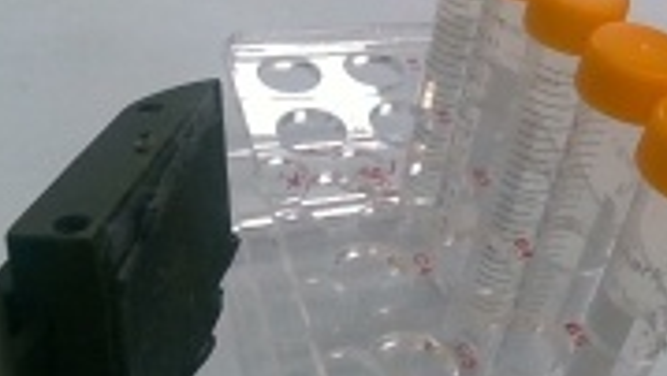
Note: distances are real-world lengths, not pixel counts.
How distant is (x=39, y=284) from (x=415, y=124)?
0.146 m

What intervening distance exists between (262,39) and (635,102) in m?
0.113

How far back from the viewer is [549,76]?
0.169 metres

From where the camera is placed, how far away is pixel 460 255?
0.572 feet

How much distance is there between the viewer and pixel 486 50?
193mm

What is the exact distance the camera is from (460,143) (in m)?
0.201

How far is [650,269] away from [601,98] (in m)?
0.032

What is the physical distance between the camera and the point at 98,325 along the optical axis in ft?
0.233

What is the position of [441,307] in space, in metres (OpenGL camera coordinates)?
(0.022, -0.024, -0.164)

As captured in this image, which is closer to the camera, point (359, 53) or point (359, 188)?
point (359, 188)

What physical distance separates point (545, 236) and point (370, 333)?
1.79 inches

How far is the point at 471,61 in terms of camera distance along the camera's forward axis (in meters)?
0.199

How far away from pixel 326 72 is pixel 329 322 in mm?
83

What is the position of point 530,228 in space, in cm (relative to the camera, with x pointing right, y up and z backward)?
(4.4, -0.9, -17.9)

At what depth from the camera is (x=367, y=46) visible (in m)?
0.228

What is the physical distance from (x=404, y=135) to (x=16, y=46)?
0.203 meters

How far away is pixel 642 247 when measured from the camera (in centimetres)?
14.2

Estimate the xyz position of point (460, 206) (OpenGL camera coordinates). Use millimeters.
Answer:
(29, -4, -185)

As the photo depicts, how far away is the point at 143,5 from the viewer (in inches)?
14.52
